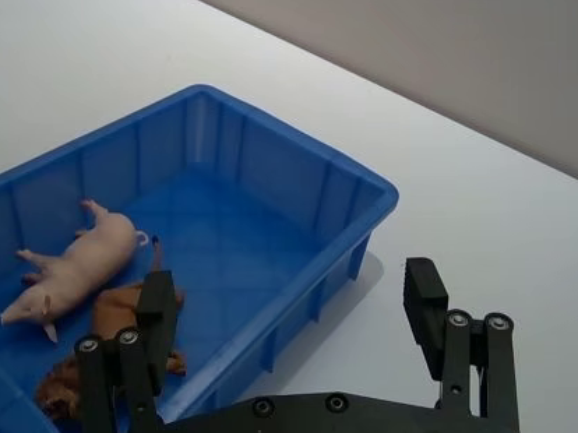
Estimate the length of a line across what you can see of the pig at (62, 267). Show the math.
Real span ≈ 8.5 cm
Endpoints: (13, 322), (113, 213)
Apparent span = √((113 - 13)² + (322 - 213)²) = 148 px
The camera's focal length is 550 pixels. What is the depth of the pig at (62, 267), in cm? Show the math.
Depth = focal length · real span / apparent span = 550 · 8.5 / 148 = 31.6 cm
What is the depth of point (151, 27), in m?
0.660
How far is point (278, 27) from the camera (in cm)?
68.7
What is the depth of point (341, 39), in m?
0.635
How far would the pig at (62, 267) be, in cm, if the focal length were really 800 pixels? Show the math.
Depth = focal length · real span / apparent span = 800 · 8.5 / 148 = 45.9 cm
